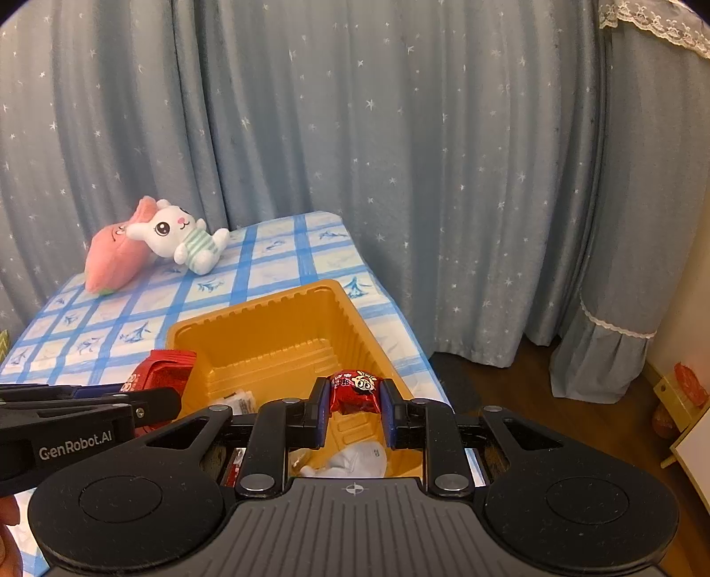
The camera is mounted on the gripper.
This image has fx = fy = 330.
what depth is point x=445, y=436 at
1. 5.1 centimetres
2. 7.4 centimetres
2
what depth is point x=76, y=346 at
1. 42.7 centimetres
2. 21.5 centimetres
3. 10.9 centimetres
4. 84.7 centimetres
1
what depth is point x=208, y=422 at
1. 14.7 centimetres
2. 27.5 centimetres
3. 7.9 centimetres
3
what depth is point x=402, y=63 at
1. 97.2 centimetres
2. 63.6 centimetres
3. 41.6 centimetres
2
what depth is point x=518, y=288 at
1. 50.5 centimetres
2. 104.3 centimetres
2
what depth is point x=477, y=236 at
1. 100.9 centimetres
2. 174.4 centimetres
1
